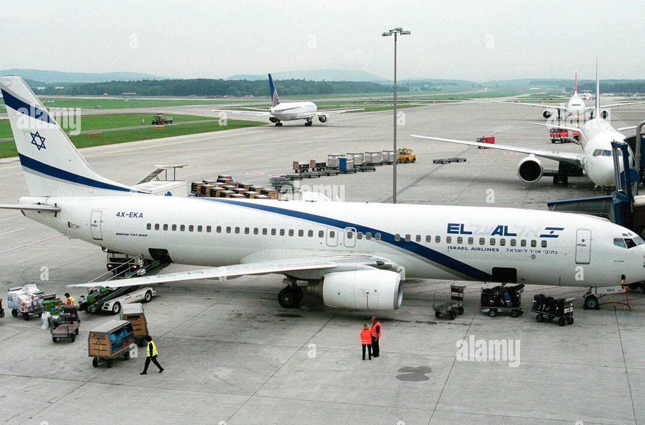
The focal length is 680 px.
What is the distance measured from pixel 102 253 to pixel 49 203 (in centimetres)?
621

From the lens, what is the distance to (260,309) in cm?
2820

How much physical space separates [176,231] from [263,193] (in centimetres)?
1702

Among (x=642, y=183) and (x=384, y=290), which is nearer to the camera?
(x=384, y=290)

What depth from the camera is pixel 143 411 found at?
18463 millimetres

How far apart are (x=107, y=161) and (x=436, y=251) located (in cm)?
5679

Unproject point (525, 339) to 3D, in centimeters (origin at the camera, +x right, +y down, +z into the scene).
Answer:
(730, 456, 2436)

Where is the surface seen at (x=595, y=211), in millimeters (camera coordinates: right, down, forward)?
(13500, -40, 33736)

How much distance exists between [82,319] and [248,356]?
8.26 meters

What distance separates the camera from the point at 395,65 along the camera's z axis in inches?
1653

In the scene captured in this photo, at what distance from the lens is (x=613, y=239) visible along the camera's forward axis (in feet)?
88.8

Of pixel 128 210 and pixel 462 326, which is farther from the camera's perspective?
pixel 128 210

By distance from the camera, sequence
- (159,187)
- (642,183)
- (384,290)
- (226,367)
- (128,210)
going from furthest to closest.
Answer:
(642,183), (159,187), (128,210), (384,290), (226,367)

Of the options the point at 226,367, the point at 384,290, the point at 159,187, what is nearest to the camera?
the point at 226,367

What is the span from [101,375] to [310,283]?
946cm

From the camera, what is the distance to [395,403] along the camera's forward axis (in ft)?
62.4

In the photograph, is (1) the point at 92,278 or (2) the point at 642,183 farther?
(2) the point at 642,183

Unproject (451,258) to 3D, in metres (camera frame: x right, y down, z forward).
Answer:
(5.30, 1.87, 27.91)

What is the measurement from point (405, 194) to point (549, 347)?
32.1 m

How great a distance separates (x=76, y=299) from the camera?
96.4 ft

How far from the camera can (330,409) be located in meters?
18.6

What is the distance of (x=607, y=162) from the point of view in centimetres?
4903

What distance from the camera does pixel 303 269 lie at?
2680 cm
